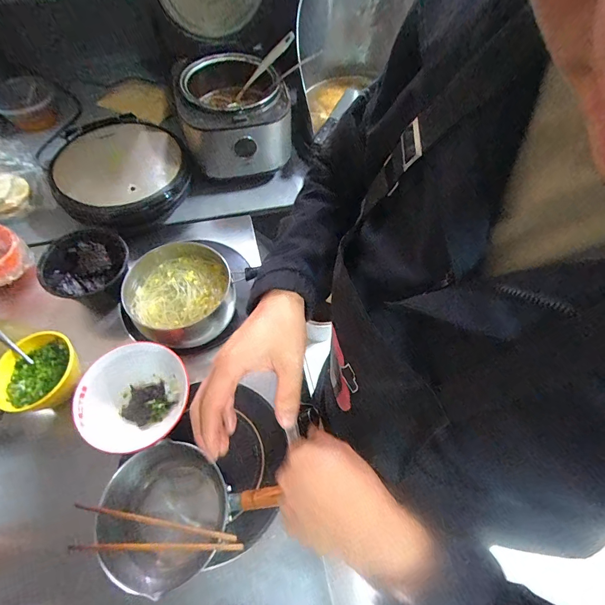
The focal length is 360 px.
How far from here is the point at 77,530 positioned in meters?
0.707

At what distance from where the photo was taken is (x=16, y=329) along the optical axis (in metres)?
0.754

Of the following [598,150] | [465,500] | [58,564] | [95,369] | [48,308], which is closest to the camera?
[598,150]

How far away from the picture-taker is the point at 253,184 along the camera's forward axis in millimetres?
898

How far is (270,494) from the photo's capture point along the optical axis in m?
0.524

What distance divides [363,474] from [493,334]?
0.170m

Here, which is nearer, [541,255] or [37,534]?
[541,255]

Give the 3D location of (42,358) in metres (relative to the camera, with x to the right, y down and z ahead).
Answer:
(-0.445, 0.095, 0.618)

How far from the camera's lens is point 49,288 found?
2.122ft

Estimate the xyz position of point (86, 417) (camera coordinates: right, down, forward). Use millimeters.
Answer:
(-334, 178, 557)

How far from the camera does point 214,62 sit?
0.854 metres

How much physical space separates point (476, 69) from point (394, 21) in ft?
2.522

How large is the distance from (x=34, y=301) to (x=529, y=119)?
0.918m

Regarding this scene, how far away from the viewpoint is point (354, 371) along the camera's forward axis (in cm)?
34.1

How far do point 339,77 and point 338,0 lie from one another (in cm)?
19.9

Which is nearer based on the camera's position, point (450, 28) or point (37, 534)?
point (450, 28)

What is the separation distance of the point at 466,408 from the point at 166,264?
639mm

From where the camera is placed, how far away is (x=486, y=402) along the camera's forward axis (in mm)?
224

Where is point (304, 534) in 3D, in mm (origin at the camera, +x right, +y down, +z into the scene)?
(2, 190, 295)

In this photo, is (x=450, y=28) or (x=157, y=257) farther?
(x=157, y=257)

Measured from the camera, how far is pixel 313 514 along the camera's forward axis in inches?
11.76

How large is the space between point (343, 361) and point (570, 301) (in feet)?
0.680

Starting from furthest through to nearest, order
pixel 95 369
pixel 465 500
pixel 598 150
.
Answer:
pixel 95 369 > pixel 465 500 > pixel 598 150
